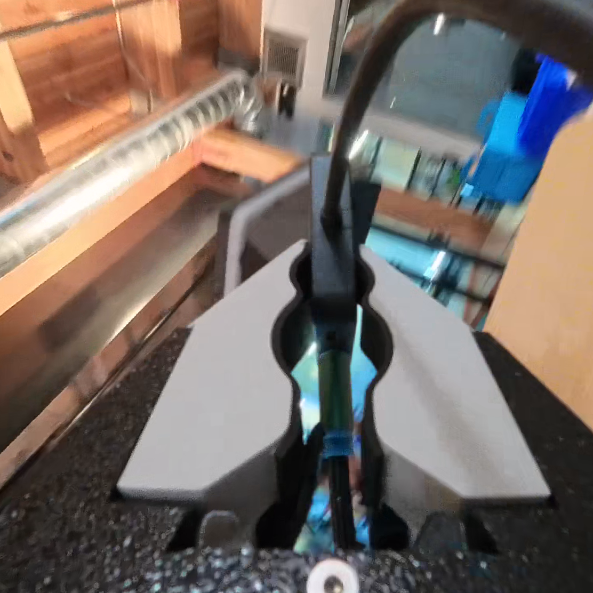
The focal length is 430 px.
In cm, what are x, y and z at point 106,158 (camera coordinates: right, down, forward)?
(-90.3, -67.3, 214.4)

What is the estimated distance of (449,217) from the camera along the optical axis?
9.176 feet

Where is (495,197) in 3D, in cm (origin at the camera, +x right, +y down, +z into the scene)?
(98.2, -49.0, 202.1)

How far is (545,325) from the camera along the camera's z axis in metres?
0.39

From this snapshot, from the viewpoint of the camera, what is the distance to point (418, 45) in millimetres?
3439

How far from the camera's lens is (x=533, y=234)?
16.00 inches

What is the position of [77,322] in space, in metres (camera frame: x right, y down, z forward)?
(-1.126, 0.130, 2.345)

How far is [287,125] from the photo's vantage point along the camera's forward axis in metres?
4.25

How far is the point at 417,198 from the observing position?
2.86 m

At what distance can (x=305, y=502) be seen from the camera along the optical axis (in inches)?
5.33

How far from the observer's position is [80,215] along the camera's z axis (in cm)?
204.8

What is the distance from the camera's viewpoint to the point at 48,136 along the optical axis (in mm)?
2707
